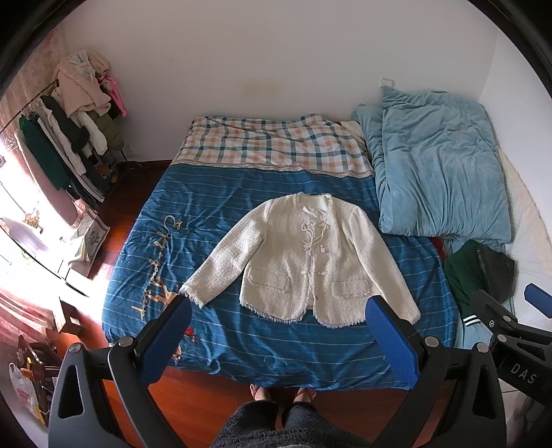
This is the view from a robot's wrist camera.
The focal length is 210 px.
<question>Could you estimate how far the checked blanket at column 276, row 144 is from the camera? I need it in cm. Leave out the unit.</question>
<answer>118.0</answer>
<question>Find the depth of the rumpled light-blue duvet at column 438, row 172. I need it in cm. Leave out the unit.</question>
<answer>79.3</answer>
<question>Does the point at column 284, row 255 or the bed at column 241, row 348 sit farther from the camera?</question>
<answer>point at column 284, row 255</answer>
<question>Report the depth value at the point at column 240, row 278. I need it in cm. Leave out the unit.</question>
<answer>76.2</answer>
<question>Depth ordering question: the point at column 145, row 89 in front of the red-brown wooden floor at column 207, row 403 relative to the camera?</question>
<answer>No</answer>
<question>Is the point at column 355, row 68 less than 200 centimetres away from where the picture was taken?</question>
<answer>Yes</answer>
